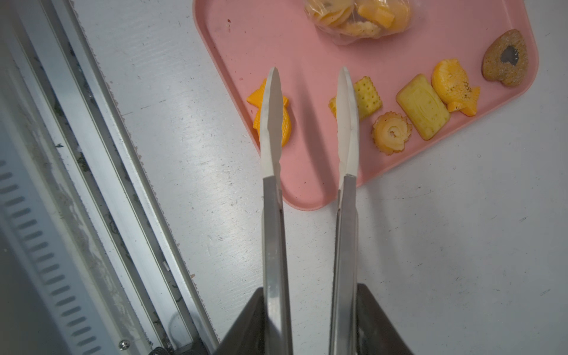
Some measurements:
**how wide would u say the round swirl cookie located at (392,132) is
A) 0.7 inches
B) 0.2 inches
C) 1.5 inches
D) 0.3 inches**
C) 1.5 inches

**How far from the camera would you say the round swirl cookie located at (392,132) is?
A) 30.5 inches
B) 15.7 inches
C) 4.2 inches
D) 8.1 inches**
D) 8.1 inches

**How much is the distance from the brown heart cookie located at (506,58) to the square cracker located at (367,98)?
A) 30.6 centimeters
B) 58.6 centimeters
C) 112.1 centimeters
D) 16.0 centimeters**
D) 16.0 centimeters

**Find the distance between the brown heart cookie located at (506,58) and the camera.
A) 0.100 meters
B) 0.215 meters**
B) 0.215 meters

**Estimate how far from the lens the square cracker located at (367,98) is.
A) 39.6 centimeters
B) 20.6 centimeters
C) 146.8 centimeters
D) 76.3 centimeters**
B) 20.6 centimeters

